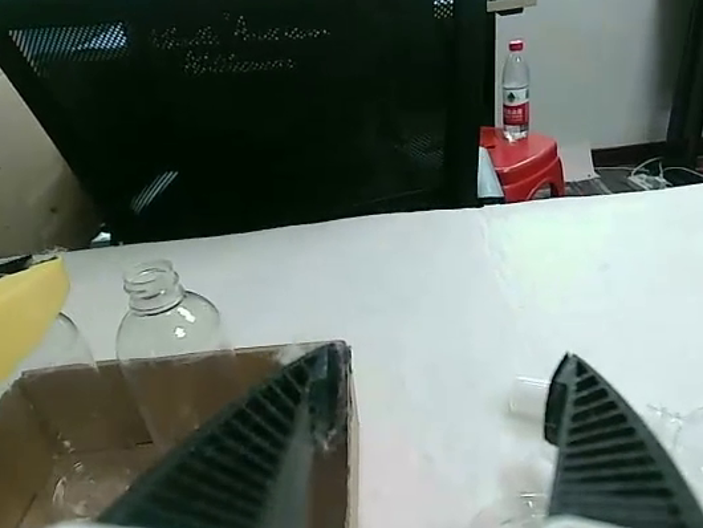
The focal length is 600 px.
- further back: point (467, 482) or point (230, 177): Point (230, 177).
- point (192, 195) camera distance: 0.71 metres.
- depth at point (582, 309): 0.36 metres.
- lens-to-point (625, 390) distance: 0.29 metres.
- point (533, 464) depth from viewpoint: 0.27 metres.
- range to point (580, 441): 0.10 metres.
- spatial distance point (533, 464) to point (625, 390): 0.07 metres.
